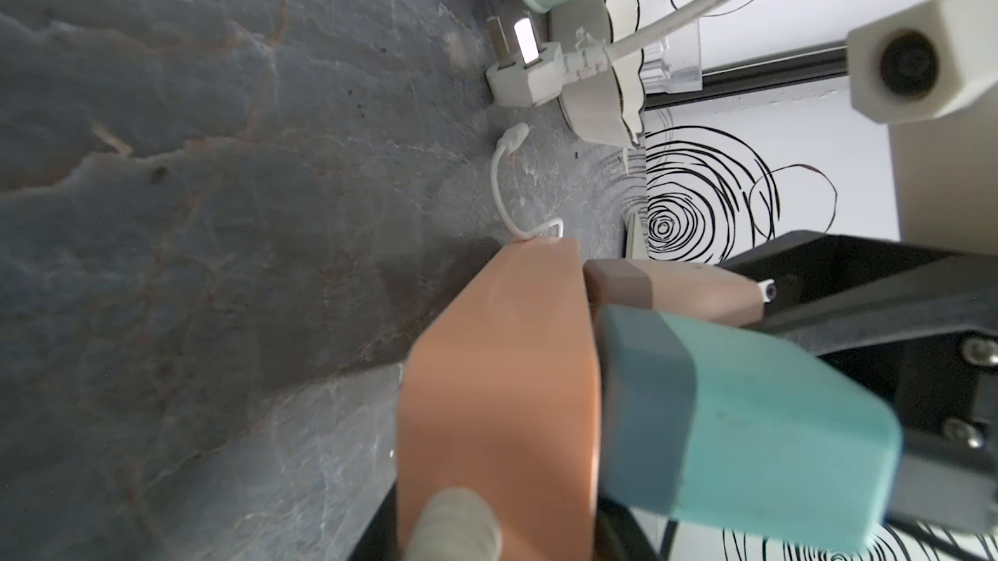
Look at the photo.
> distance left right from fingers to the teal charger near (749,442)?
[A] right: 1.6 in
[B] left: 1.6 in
[A] right: 1.6 in
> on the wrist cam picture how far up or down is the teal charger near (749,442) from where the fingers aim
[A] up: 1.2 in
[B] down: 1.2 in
[A] up: 1.2 in
